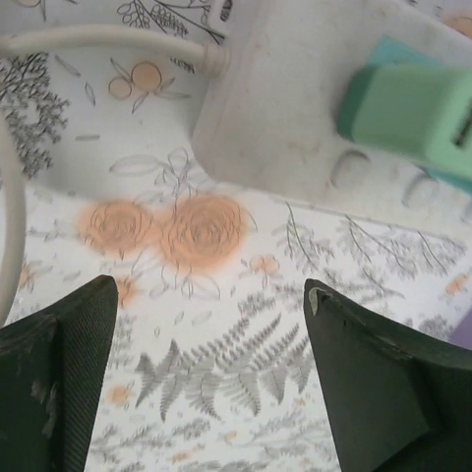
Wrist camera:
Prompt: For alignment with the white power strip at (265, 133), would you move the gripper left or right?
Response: Right, as far as I can tell.

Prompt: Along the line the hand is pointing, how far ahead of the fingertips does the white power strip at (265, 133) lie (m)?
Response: Estimated 0.037 meters.

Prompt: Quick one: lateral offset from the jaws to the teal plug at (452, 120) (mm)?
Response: Maybe 64 millimeters right.

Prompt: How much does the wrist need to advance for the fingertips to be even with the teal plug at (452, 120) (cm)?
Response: Looks like 0.8 centimeters.

